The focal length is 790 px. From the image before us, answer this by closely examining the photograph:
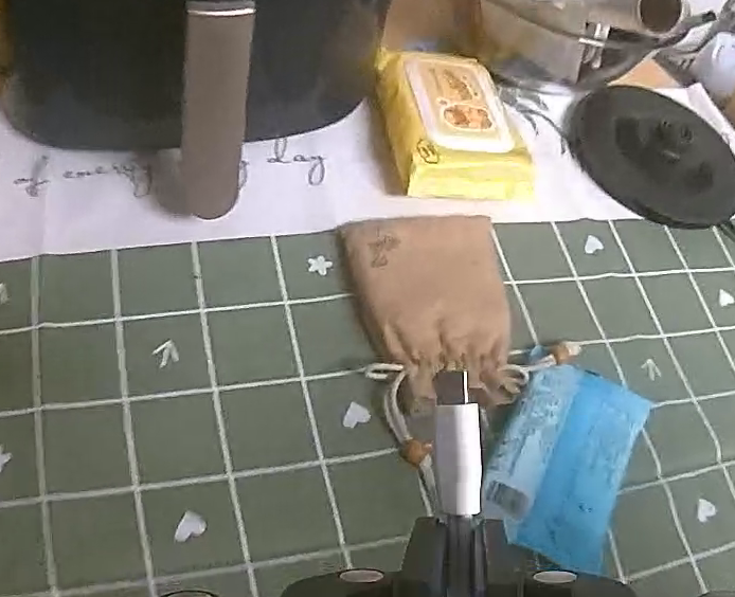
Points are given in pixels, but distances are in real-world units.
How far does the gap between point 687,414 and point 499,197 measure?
18.6 cm

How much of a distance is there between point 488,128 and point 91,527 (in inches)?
13.72

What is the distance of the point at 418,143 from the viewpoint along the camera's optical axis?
493mm

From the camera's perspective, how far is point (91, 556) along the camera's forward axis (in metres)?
0.35

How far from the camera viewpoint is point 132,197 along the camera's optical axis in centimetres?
47.3

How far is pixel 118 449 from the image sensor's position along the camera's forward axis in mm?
381

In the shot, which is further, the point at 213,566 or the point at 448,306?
the point at 448,306

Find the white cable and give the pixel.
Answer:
(456, 442)

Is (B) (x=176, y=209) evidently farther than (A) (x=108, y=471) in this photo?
Yes

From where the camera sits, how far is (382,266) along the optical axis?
45.3 centimetres

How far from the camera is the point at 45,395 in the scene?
0.39 m

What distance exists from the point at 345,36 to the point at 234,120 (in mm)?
112

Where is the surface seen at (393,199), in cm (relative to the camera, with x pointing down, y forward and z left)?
(-6.4, 51.0, -1.6)

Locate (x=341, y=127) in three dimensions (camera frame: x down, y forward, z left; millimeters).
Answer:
(-118, 539, 19)

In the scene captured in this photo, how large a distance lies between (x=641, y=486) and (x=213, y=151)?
0.30m

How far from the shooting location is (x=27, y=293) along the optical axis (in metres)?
0.42

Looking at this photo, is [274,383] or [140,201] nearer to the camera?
[274,383]

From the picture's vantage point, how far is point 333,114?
52.5cm
